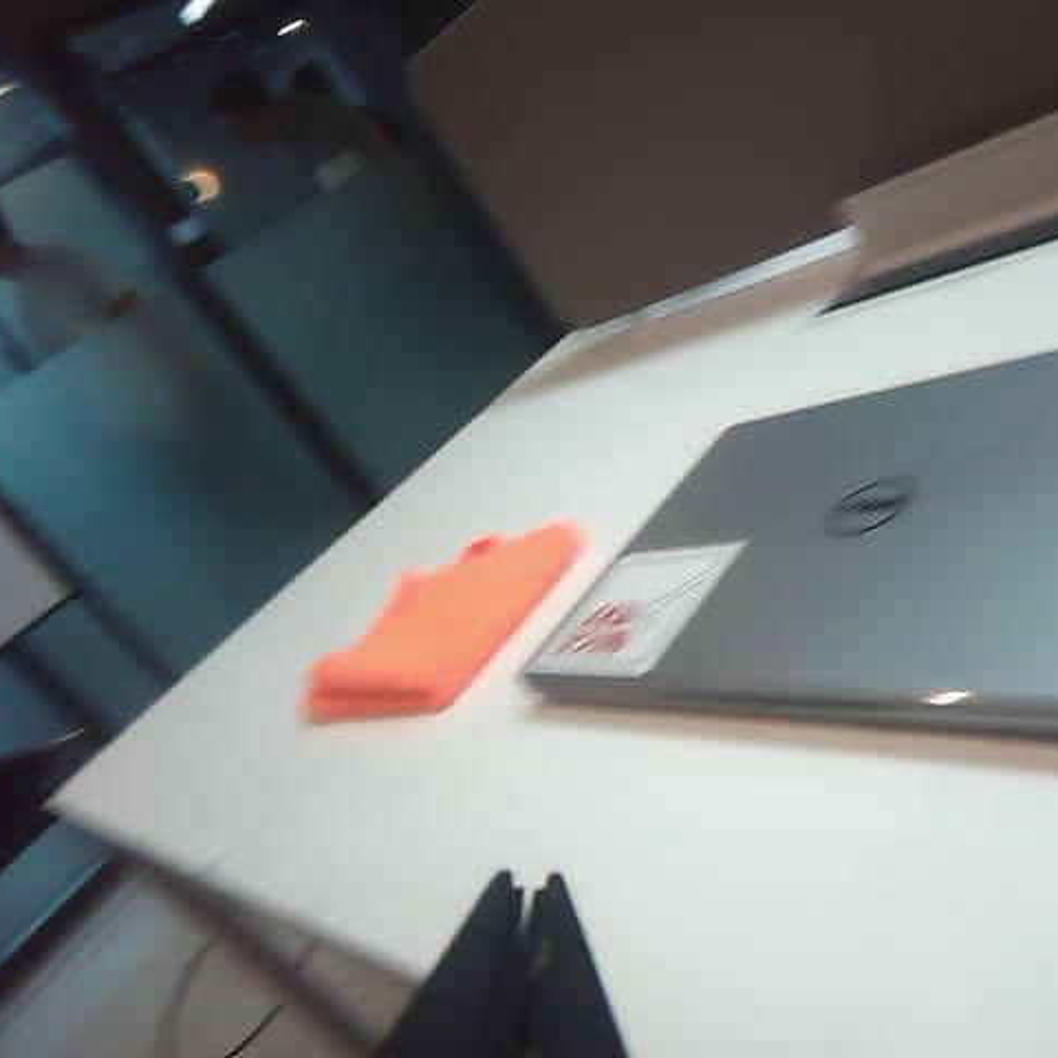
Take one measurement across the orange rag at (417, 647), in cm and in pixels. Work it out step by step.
True size ≈ 16.7 cm
Edges: (350, 717), (530, 532)
Apparent size = √((530 - 350)² + (717 - 532)²) = 258 px
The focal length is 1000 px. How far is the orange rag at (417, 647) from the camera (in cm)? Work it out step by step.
Distance = focal length × true size / apparent size = 1000 × 16.7 / 258 = 64.7 cm
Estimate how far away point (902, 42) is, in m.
0.727
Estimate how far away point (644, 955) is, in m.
0.328
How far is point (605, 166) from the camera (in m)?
0.973
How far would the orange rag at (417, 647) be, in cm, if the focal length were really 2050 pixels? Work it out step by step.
Distance = focal length × true size / apparent size = 2050 × 16.7 / 258 = 132.7 cm
